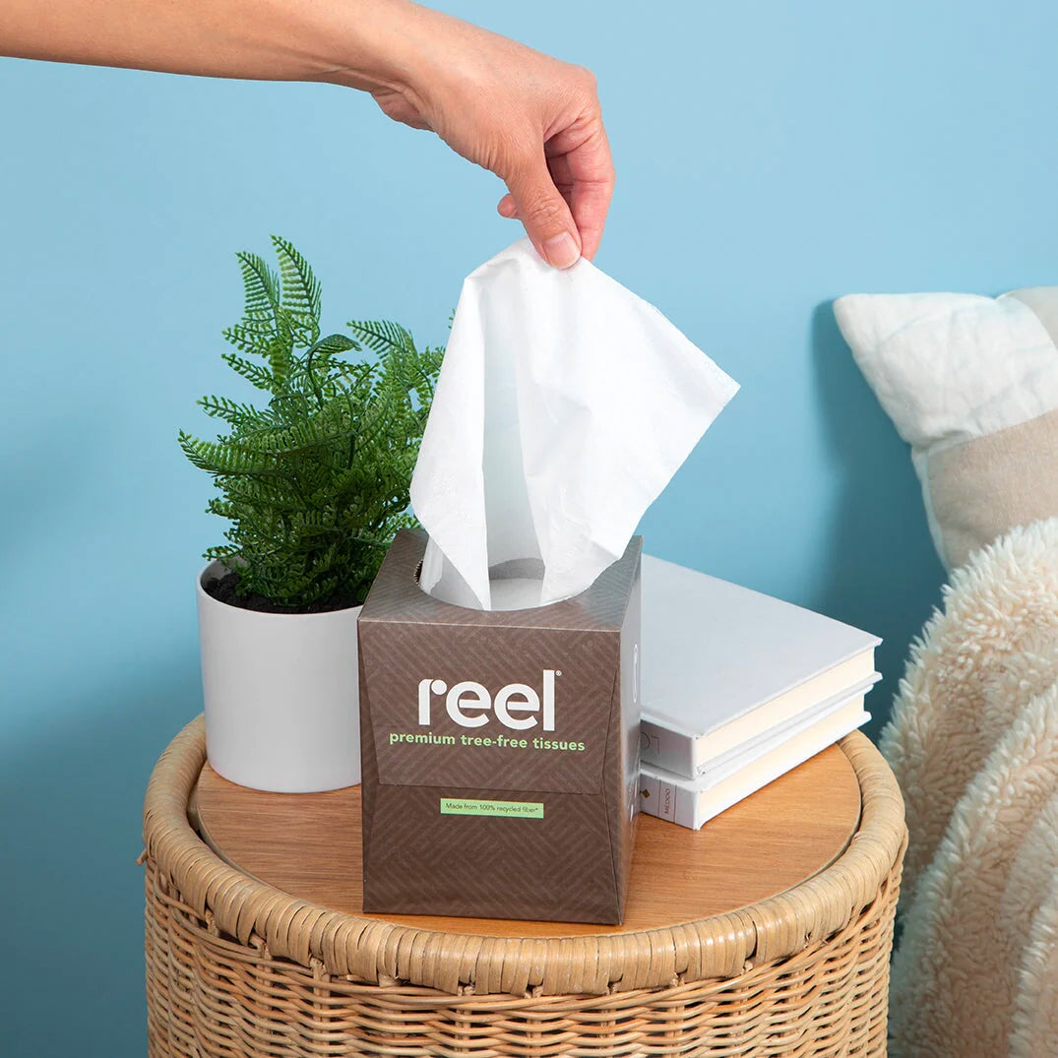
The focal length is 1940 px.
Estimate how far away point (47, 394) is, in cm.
116.8
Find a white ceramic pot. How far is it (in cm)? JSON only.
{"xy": [280, 695], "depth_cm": 91.2}
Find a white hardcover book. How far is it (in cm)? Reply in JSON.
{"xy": [733, 664], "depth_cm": 96.2}
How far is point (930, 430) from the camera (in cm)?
123.1
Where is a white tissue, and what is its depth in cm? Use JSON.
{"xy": [551, 429], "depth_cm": 82.3}
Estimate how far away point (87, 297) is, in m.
1.159
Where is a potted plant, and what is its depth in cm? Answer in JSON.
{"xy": [301, 524], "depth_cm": 89.7}
